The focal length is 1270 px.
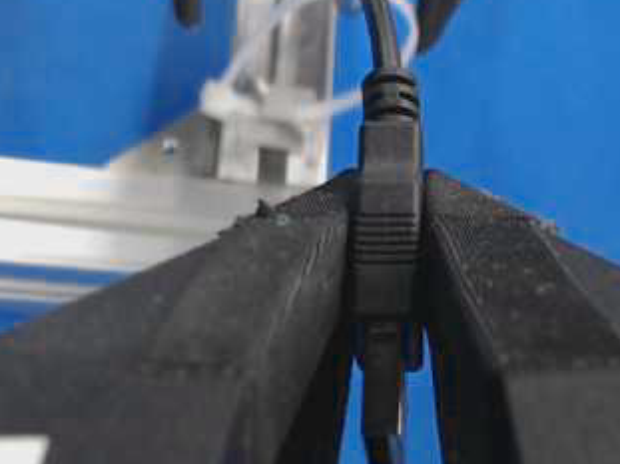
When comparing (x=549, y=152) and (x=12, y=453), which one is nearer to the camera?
(x=12, y=453)

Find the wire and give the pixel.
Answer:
(387, 212)

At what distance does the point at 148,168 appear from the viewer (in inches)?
13.19

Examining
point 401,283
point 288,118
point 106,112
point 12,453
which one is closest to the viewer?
point 12,453

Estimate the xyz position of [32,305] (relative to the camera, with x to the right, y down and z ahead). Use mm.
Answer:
(-70, 19, 327)

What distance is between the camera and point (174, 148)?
13.44 inches

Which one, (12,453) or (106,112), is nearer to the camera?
(12,453)

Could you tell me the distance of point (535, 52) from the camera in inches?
15.83

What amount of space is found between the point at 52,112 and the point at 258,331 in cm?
29.1

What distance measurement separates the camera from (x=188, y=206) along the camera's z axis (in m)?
0.325

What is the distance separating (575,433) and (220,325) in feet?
0.093

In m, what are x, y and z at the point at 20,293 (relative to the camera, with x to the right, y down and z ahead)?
(-0.072, 0.015, 0.324)

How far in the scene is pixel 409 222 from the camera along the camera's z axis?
140 mm

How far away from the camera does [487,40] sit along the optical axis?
0.402m

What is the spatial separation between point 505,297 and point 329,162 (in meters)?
0.272

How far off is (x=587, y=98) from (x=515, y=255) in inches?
11.60

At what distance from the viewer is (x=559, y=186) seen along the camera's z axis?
0.375m

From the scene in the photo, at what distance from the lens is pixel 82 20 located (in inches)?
15.20
